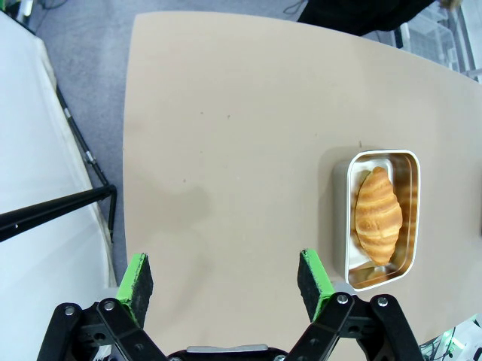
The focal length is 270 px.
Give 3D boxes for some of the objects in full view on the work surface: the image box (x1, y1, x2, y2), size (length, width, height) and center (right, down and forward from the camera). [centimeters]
- silver metal tray: [334, 150, 420, 291], [19.5, 12.8, 4.9], [19.1, 5.6, 35.1] cm

